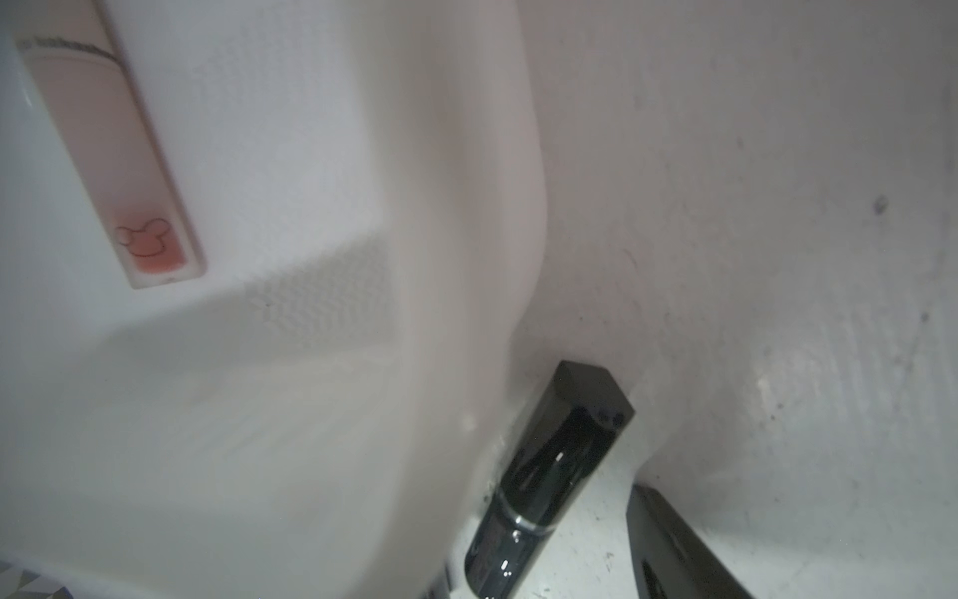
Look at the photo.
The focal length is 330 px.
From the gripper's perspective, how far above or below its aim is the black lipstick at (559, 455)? Looks like 0.021 meters up.
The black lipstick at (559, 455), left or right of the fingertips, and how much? About 0.009 meters to the right.
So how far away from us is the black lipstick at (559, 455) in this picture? It's about 0.084 meters away.
